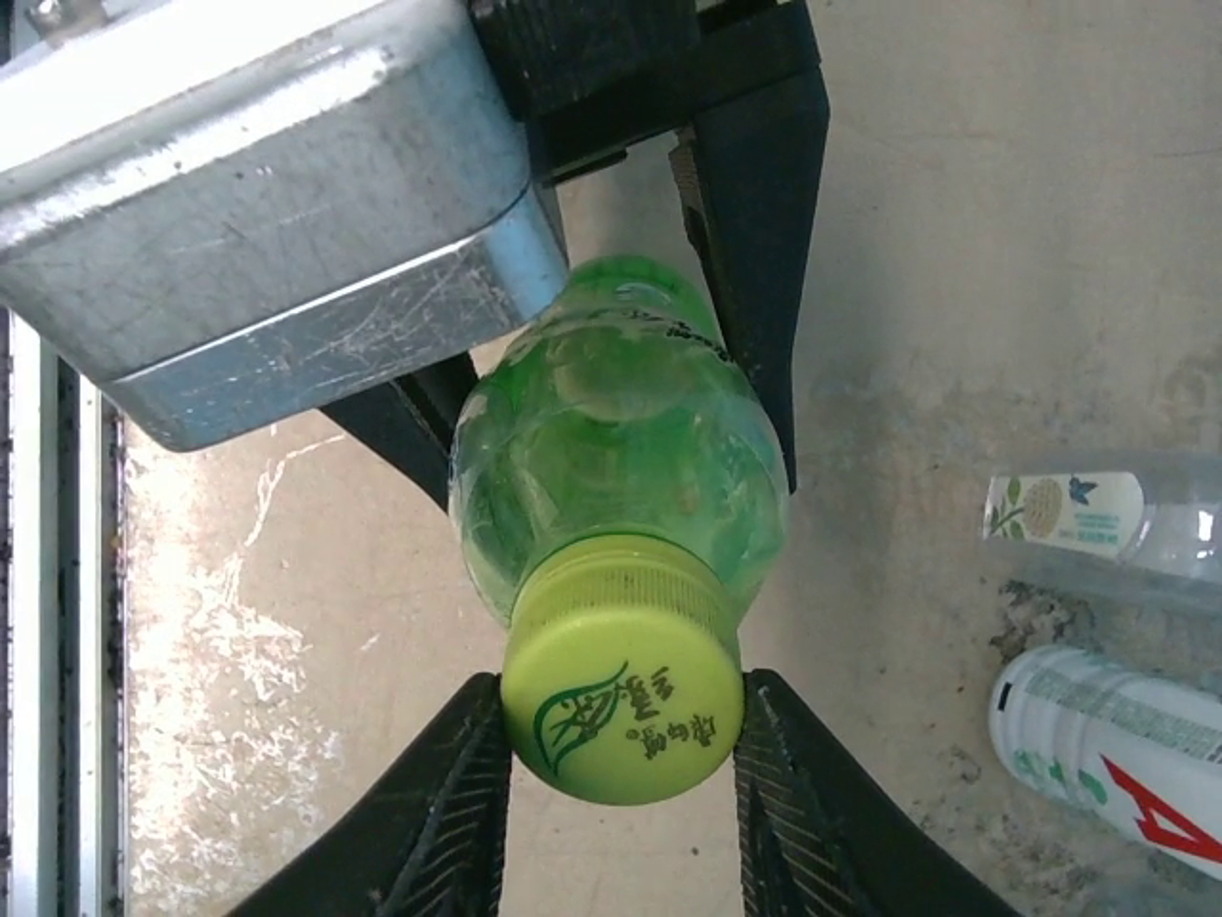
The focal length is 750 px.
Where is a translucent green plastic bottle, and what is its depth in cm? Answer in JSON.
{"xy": [621, 495], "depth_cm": 10.6}
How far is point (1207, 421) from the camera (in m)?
0.374
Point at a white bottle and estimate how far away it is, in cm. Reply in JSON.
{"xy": [1110, 740], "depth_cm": 27.8}
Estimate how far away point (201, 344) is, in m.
0.058
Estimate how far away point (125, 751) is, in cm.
27.8
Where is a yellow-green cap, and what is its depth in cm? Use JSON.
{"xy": [621, 682], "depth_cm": 8.4}
